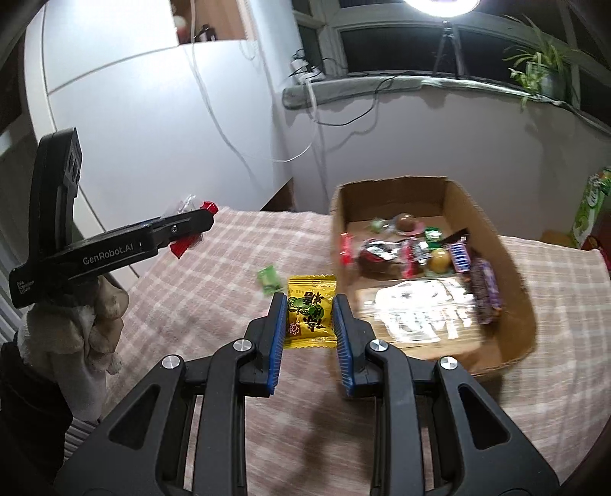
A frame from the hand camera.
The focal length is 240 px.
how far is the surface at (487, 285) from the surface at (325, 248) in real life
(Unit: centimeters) Around 21.1 cm
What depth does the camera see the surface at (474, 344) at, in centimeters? Around 13.9 cm
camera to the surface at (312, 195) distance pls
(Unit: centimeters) Around 87.3 cm
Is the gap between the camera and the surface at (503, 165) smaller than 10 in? No
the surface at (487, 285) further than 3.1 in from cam Yes
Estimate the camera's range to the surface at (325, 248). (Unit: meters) Around 0.322 m
